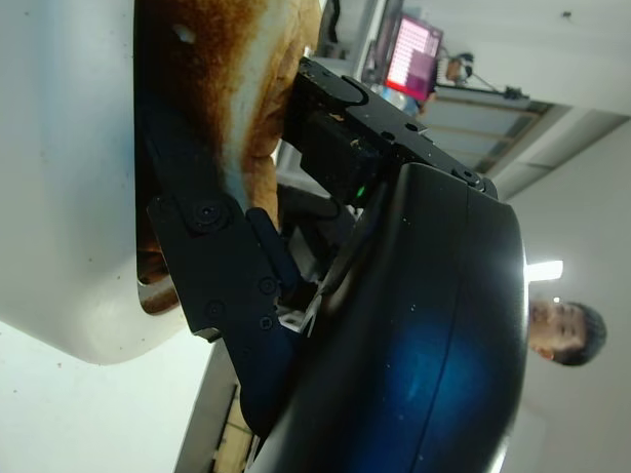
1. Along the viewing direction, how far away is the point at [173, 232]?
7.4 cm
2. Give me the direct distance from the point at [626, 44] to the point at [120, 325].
416.7 cm
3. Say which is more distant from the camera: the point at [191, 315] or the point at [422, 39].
the point at [422, 39]
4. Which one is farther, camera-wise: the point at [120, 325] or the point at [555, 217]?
the point at [555, 217]
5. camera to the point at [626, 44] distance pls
264.5 cm
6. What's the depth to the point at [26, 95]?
6.5 cm
